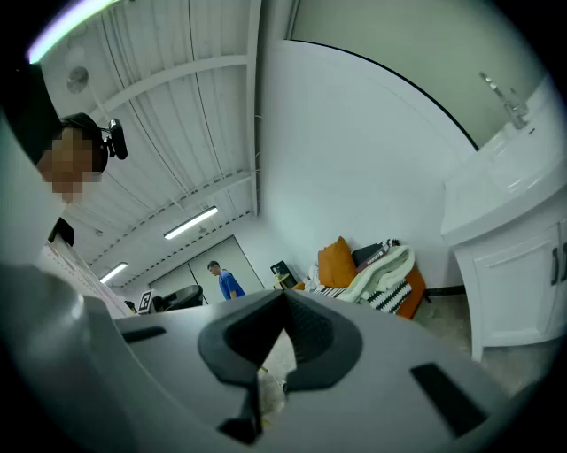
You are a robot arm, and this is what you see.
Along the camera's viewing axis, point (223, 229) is 370.1 cm out.
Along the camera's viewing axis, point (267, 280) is 335.3 cm out.
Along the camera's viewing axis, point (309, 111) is 89.9 cm out.
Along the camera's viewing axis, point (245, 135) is 177.1 cm out.
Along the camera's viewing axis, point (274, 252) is 365.4 cm out.
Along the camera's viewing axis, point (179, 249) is 313.7 cm out.
